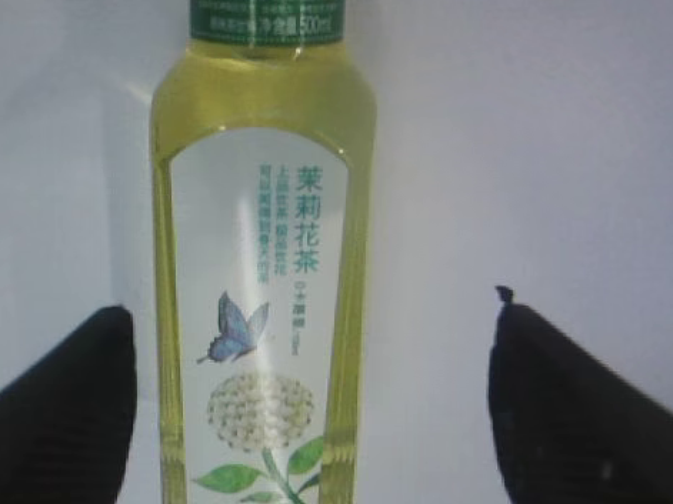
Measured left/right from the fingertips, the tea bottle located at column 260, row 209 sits 0.5 in to the left.
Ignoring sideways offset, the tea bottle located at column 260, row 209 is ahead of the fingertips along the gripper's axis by 2.1 in.
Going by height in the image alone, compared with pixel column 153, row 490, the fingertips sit higher.
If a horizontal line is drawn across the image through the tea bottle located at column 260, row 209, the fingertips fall below it.
